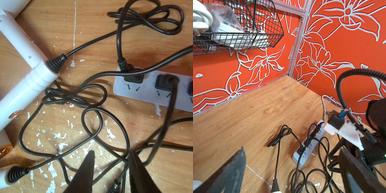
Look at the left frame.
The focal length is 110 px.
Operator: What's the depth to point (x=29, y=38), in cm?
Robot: Looks like 23 cm.
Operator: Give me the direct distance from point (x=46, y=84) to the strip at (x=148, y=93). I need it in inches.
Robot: The distance is about 7 in.
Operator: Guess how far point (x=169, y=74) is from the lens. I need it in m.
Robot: Roughly 0.13 m from the viewpoint.
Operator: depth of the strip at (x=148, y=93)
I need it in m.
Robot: That's 0.15 m.
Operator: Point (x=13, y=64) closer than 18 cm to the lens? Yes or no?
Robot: no
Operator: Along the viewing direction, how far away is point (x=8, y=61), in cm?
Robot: Looks like 28 cm.
